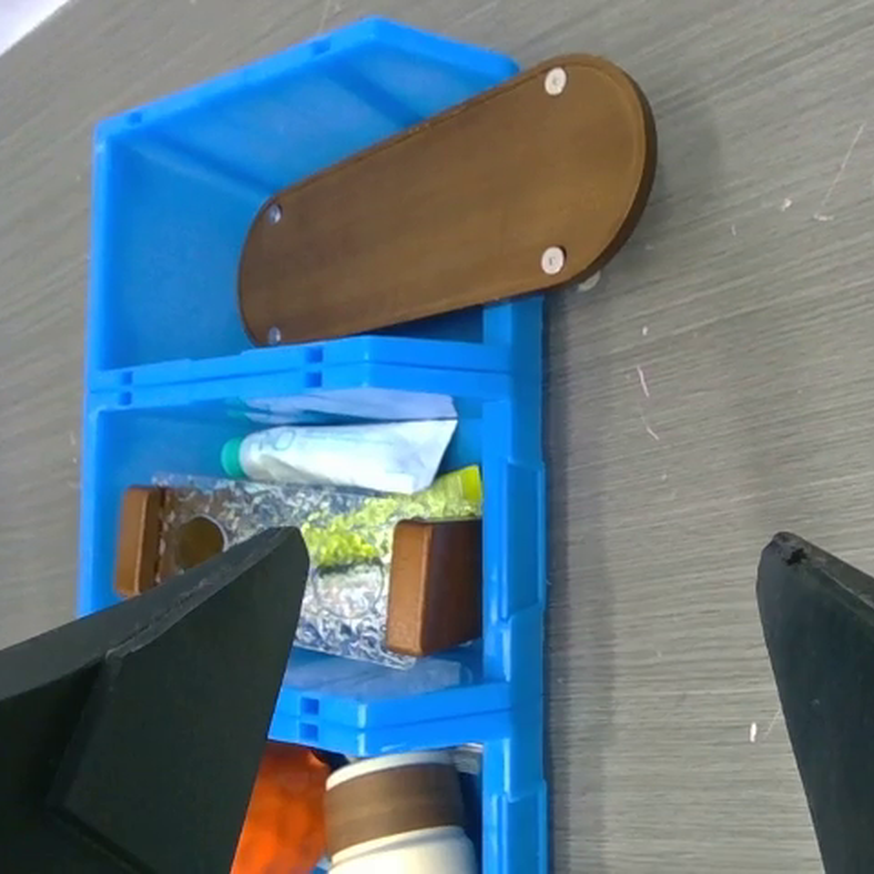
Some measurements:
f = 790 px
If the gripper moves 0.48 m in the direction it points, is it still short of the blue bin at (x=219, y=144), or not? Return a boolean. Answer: false
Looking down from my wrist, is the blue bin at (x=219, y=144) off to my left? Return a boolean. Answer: true
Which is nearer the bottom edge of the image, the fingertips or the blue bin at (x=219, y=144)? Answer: the fingertips
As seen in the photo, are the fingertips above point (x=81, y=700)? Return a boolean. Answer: true
